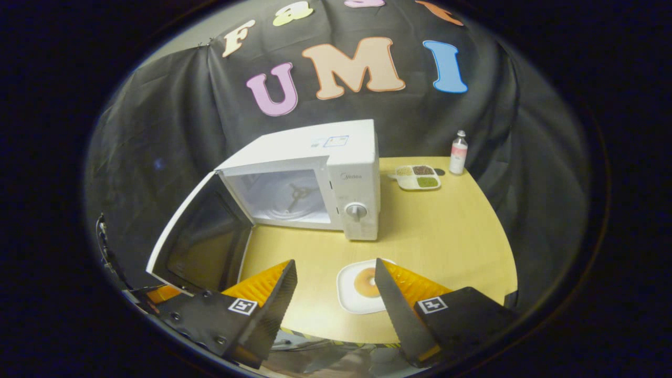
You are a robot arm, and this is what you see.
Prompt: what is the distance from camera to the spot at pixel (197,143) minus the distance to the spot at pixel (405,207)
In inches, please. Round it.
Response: 10 inches

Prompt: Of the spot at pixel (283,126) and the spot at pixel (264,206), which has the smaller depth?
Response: the spot at pixel (264,206)

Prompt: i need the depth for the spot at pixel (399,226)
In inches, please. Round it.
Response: 16 inches

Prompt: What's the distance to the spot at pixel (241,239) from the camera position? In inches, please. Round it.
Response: 17 inches

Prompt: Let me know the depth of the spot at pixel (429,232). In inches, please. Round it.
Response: 15 inches

